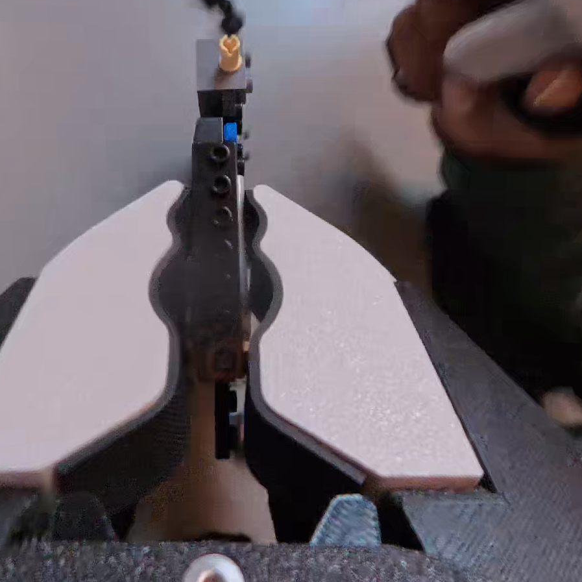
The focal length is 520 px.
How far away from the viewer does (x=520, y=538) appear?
0.213 ft

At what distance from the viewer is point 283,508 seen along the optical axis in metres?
0.184

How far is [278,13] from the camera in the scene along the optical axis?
0.257m

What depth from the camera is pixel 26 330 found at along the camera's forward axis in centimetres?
7.8

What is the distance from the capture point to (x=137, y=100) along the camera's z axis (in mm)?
163

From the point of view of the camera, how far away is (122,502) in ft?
0.240
